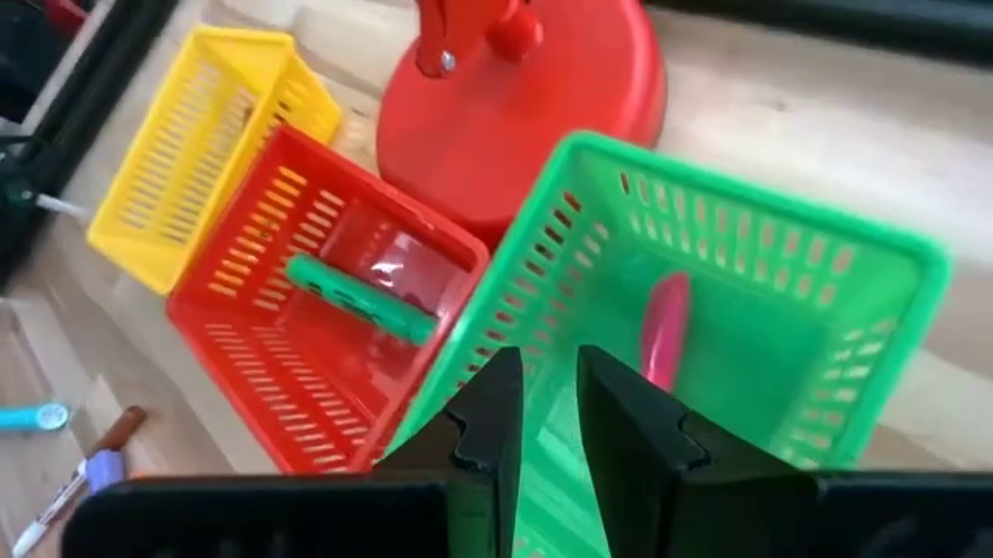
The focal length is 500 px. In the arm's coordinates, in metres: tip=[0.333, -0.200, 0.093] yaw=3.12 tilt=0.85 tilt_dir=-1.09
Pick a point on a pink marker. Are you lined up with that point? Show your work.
Pink marker: at (664, 349)
Spot straight below the gripper: (658, 405)
Error right in the image ≈ 0.007 m
Error up in the image ≈ 0.019 m
Image right, in the arm's axes = (cos(yaw), sin(yaw)) = (cos(3.12), sin(3.12)) = (-1.000, 0.022)
Image up, in the arm's axes = (-sin(yaw), cos(yaw)) = (-0.022, -1.000)
Move = error right × image right + error up × image up = 0.007 × (-1.000, 0.022) + 0.019 × (-0.022, -1.000) = (-0.007, -0.019) m
Target = tip + move = (0.333, -0.200) + (-0.007, -0.019) = (0.326, -0.219) m
Distance to move = √((-0.007)² + (-0.019)²) = 0.02025 m
Lined up (within 0.02 m)? 0.02025 ≥ 0.02, so no
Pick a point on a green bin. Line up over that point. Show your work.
Green bin: at (730, 279)
Spot straight below the gripper: (658, 405)
Error right in the image ≈ 0.032 m
Error up in the image ≈ 0.044 m
Image right, in the arm's axes = (cos(yaw), sin(yaw)) = (cos(3.12), sin(3.12)) = (-1.000, 0.022)
Image up, in the arm's axes = (-sin(yaw), cos(yaw)) = (-0.022, -1.000)
Move = error right × image right + error up × image up = 0.032 × (-1.000, 0.022) + 0.044 × (-0.022, -1.000) = (-0.033, -0.043) m
Target = tip + move = (0.333, -0.200) + (-0.033, -0.043) = (0.300, -0.243) m
Distance to move = √((-0.033)² + (-0.043)²) = 0.054 m
Lined up to begin with (within 0.02 m)? 0.054 ≥ 0.02, so no
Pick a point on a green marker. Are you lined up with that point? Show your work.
Green marker: at (360, 298)
Spot straight below the gripper: (658, 405)
Error right in the image ≈ -0.131 m
Error up in the image ≈ 0.055 m
Image right, in the arm's axes = (cos(yaw), sin(yaw)) = (cos(3.12), sin(3.12)) = (-1.000, 0.022)
Image up, in the arm's axes = (-sin(yaw), cos(yaw)) = (-0.022, -1.000)
Move = error right × image right + error up × image up = -0.131 × (-1.000, 0.022) + 0.055 × (-0.022, -1.000) = (0.130, -0.058) m
Target = tip + move = (0.333, -0.200) + (0.130, -0.058) = (0.463, -0.258) m
Distance to move = √(0.130² + (-0.058)²) = 0.142 m
Lined up (within 0.02 m)? 0.142 ≥ 0.02, so no
